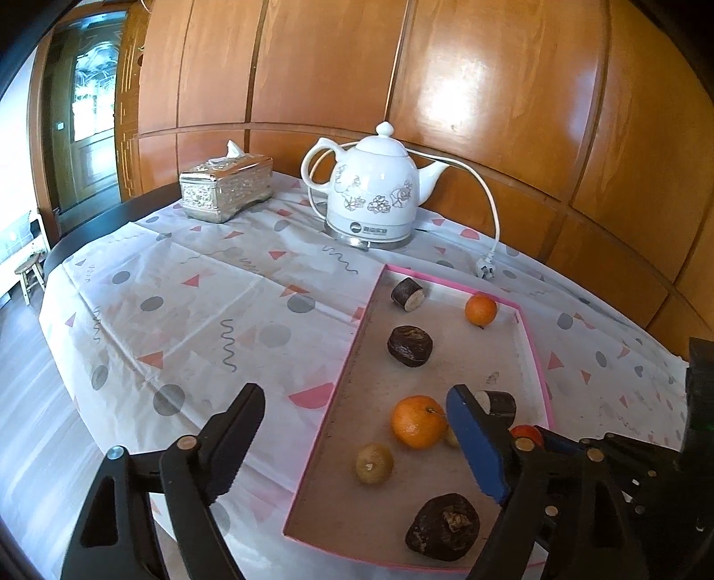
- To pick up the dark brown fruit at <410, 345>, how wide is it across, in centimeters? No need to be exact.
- 4 centimeters
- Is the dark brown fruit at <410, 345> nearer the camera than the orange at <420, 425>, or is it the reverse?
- the orange
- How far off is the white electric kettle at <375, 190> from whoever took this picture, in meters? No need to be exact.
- 0.37 meters
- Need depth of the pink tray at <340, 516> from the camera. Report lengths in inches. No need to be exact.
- 5 inches
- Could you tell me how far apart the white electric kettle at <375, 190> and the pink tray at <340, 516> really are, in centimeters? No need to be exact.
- 38 centimeters
